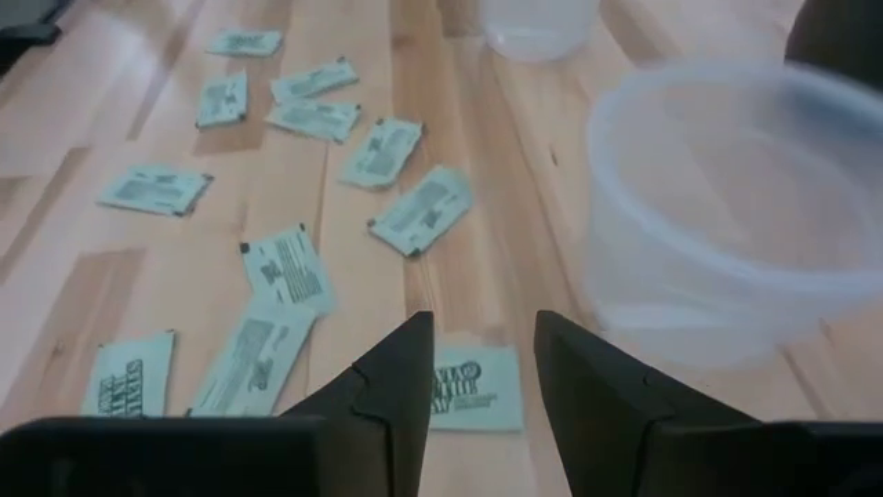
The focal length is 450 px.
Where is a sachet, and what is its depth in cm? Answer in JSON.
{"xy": [469, 387], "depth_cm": 18.6}
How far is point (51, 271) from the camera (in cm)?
23.9
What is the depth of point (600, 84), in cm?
31.3
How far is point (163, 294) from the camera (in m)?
0.225
